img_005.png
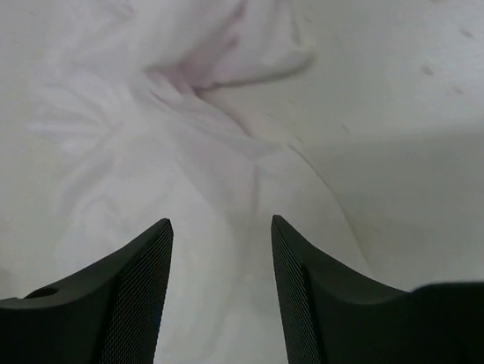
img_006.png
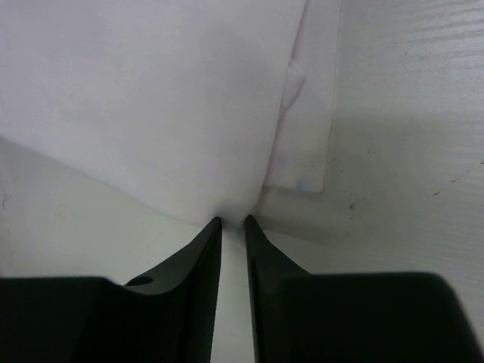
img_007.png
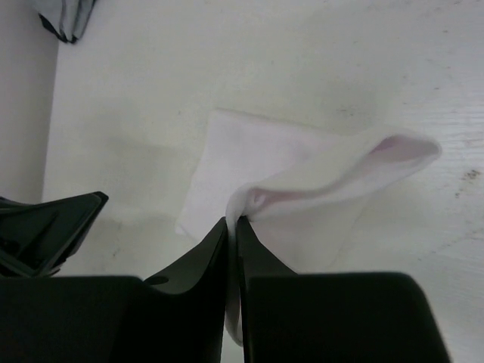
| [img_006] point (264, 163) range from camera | 14.1 centimeters. |
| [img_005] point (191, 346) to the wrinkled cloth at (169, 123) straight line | 17.1 centimeters. |
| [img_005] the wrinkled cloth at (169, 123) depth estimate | 23.4 centimeters. |
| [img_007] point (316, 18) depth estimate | 30.4 centimeters. |
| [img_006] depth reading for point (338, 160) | 12.2 centimeters. |
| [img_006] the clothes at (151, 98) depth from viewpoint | 16.9 centimeters. |
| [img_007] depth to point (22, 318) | 3.1 centimeters. |
